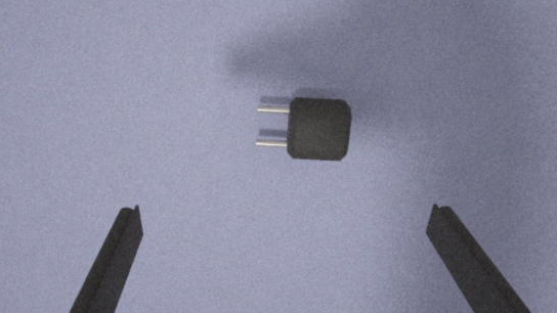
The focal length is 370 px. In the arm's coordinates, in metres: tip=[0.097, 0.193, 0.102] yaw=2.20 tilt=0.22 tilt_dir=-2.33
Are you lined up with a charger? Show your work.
Charger: at (312, 128)
Spot straight below the gripper: (275, 123)
Offset right in the picture ≈ 0.018 m
Offset up in the picture ≈ 0.003 m
Picture right, in the arm's axes = (cos(yaw), sin(yaw)) = (cos(2.20), sin(2.20)) = (-0.589, 0.808)
Picture up, in the arm's axes = (-sin(yaw), cos(yaw)) = (-0.808, -0.589)
Move = offset right × picture right + offset up × picture up = 0.018 × (-0.589, 0.808) + 0.003 × (-0.808, -0.589) = (-0.013, 0.013) m
Target = tip + move = (0.097, 0.193) + (-0.013, 0.013) = (0.084, 0.206) m
Length of the move = √((-0.013)² + 0.013²) = 0.018 m
Lined up (within 0.02 m)? 0.018 < 0.02, so yes
